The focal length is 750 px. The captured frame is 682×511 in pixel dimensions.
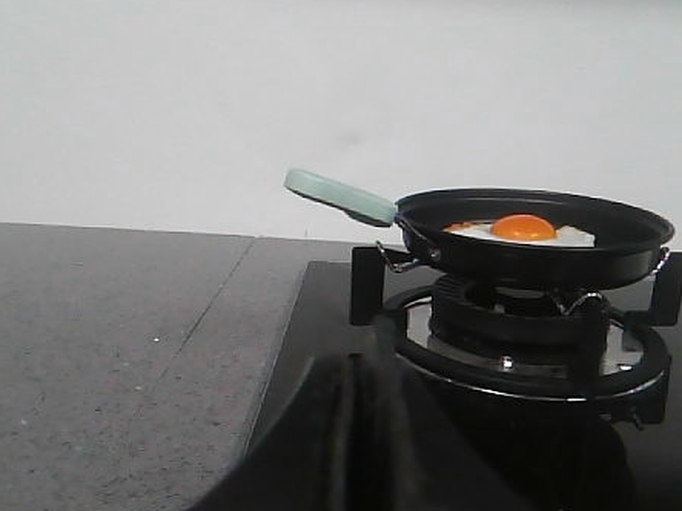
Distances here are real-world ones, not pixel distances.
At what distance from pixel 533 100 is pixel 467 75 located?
6.7 cm

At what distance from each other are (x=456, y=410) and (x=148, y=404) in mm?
156

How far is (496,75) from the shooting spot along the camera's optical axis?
0.703 m

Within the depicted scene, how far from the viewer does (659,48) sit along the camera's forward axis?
690 mm

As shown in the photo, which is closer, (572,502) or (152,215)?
(572,502)

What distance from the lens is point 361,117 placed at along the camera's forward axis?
0.719 meters

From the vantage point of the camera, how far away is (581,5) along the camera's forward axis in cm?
68.2

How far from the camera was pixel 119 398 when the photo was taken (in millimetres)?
391

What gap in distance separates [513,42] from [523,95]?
50 millimetres

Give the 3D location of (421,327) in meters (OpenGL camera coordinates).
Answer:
(0.050, -0.044, -0.463)

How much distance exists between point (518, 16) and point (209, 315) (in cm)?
40.1

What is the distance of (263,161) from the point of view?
73.5 cm

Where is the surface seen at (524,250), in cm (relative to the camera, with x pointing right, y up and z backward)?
(9.2, 0.2, -37.3)

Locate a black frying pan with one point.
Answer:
(535, 240)

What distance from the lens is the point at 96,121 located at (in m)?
0.730

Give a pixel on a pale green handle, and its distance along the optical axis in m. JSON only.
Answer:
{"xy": [338, 194], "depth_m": 0.378}

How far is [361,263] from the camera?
1.467ft

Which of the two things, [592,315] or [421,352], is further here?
[421,352]

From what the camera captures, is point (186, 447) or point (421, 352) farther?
point (421, 352)
